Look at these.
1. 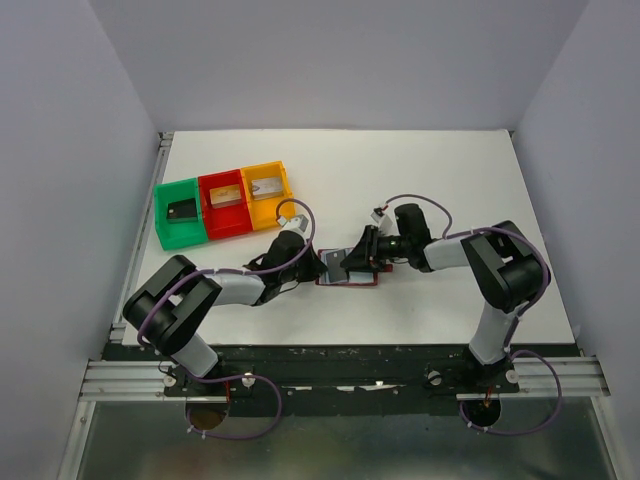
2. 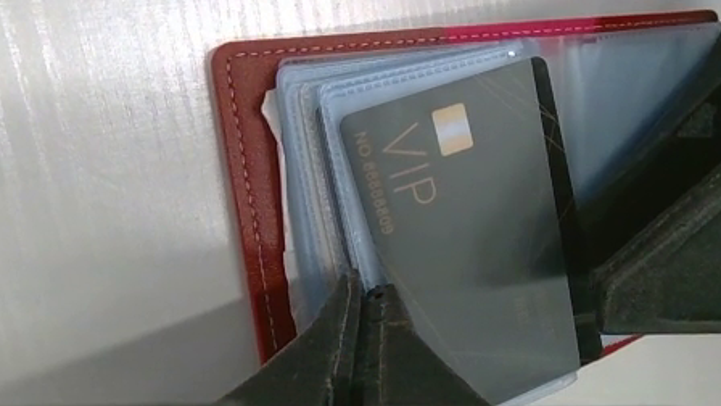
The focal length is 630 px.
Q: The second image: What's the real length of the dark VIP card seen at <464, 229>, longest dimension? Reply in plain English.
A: around 8.3 centimeters
